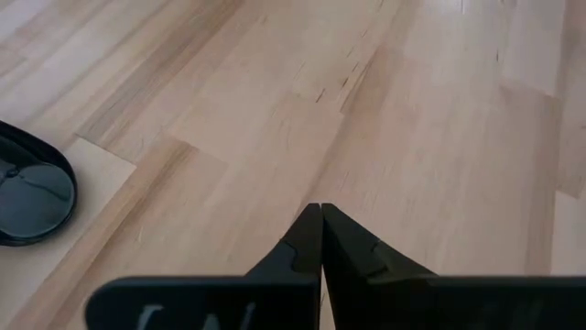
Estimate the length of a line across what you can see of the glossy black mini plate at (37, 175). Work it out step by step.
Physical size ≈ 5.3 cm
Edges: (38, 139), (38, 241)
Apparent size = 241 - 139 = 102 px
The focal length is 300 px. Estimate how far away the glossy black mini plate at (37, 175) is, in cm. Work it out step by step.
Distance = focal length × physical size / apparent size = 300 × 5.3 / 102 = 15.6 cm
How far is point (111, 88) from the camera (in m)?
0.191
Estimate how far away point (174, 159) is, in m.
0.173
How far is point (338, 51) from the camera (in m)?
0.221
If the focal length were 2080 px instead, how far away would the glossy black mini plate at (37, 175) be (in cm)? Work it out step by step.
Distance = focal length × physical size / apparent size = 2080 × 5.3 / 102 = 108.1 cm
